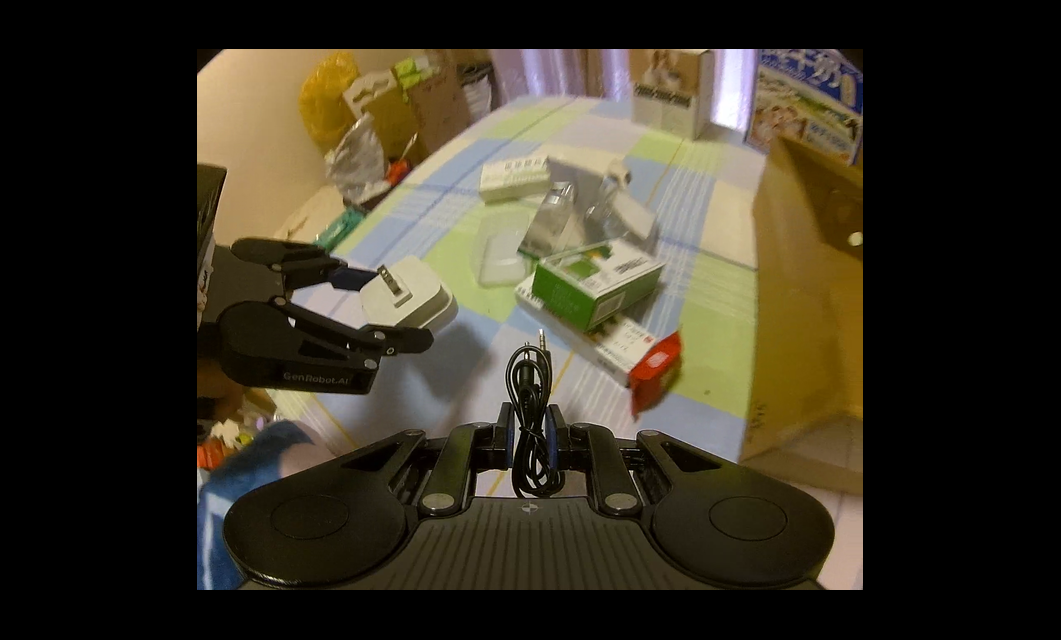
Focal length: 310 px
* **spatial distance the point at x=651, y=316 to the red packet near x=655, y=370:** 3.2 inches
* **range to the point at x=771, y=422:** 6.0 inches
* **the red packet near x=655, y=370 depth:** 7.8 inches
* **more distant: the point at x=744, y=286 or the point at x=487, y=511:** The point at x=744, y=286
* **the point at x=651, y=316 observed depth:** 10.5 inches
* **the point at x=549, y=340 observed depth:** 10.6 inches
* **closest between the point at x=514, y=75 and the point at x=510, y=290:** The point at x=510, y=290
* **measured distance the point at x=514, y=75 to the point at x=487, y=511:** 71.1 inches
